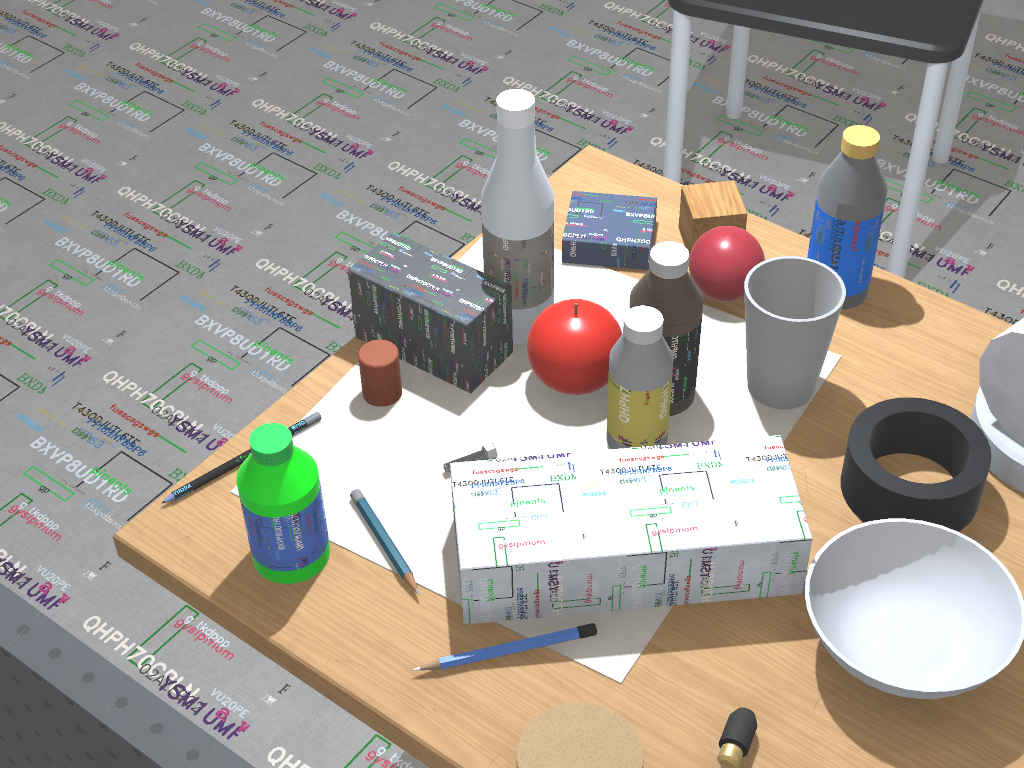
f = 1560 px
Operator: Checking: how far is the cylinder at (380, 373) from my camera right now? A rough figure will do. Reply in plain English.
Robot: The cylinder at (380, 373) appears at a camera distance of 1.3m.
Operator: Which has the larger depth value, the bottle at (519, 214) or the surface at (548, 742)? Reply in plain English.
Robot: Between the bottle at (519, 214) and the surface at (548, 742), the more distant from the lens is the bottle at (519, 214).
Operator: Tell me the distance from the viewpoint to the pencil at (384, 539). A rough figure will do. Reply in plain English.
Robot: The estimated depth of the pencil at (384, 539) from the camera is 1.2m.
